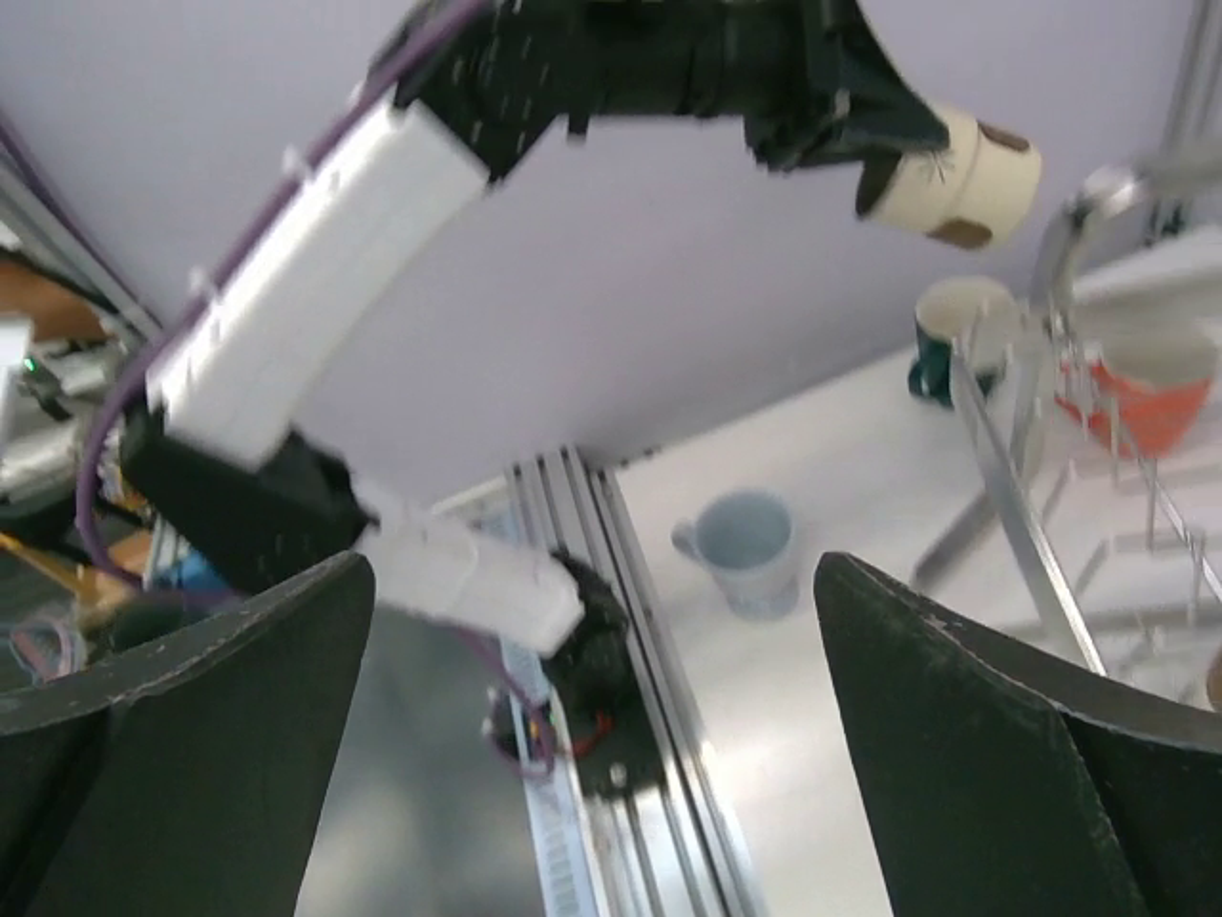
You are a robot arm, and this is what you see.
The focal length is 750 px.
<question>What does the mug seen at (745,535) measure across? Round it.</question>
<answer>12 cm</answer>
